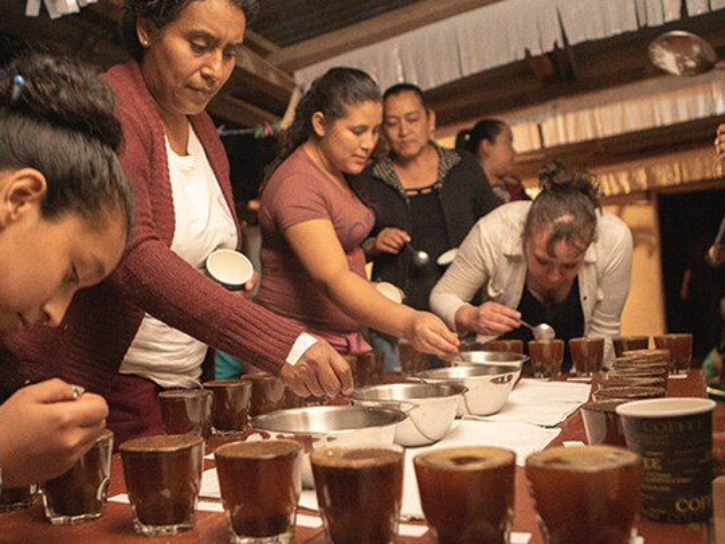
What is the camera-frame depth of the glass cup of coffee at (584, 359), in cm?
251.0
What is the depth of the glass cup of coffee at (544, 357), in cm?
248.8
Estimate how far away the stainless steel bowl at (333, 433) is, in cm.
126.7
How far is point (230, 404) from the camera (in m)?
1.646
